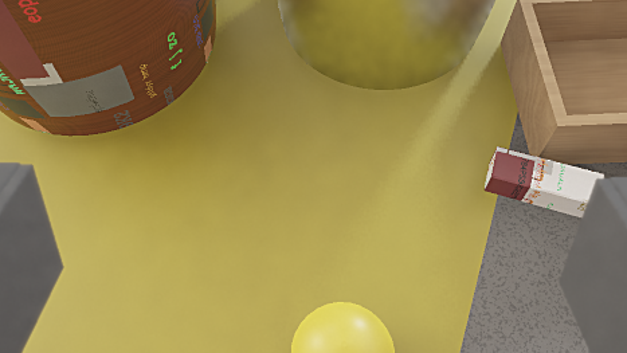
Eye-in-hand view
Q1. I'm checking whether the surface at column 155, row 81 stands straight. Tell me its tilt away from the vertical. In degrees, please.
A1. 7

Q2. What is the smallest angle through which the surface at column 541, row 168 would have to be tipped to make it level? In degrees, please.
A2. 0

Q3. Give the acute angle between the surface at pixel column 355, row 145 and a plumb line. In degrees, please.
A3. 90

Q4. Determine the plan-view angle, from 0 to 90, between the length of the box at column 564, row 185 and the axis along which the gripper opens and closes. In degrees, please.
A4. 17

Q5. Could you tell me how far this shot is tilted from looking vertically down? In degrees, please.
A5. 28

